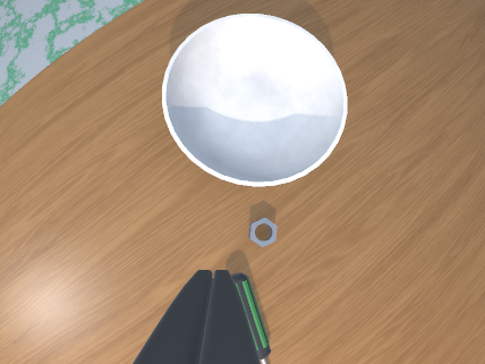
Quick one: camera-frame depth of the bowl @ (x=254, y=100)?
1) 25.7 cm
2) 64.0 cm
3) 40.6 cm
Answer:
1
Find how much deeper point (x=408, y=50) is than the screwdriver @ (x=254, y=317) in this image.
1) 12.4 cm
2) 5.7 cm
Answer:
2
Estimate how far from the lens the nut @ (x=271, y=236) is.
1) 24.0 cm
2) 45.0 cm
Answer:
1
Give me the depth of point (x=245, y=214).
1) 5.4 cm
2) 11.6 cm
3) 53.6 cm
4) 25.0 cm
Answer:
4
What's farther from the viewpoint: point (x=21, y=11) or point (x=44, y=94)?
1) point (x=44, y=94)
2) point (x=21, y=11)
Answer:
2
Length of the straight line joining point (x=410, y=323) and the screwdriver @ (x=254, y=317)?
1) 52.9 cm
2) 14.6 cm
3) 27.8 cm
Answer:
2
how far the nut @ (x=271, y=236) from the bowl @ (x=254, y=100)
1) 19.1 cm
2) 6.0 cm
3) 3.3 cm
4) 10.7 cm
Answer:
4
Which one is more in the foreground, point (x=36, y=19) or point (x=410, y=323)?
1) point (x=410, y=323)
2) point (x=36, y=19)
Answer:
1
